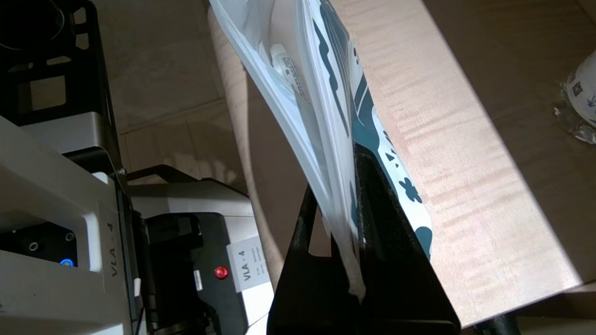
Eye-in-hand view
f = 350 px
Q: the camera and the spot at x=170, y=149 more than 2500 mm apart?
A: no
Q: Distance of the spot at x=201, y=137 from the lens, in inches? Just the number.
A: 45.1
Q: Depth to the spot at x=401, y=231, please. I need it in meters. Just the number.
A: 0.081
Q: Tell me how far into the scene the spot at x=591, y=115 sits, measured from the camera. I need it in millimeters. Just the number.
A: 248
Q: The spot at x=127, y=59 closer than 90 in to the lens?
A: yes
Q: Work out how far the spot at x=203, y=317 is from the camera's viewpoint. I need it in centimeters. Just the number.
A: 74.3
